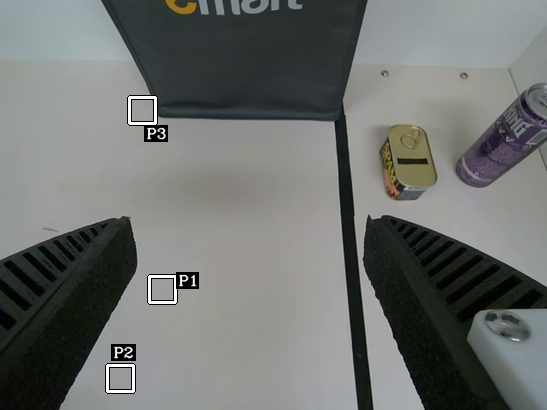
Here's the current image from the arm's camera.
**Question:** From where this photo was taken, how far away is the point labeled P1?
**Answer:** Somewhere near 16.7 in.

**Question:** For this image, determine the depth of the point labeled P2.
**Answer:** Looks like 15.0 in.

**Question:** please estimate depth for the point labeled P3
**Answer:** 21.4 in or so.

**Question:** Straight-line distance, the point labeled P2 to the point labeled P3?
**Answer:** About 15.4 in.

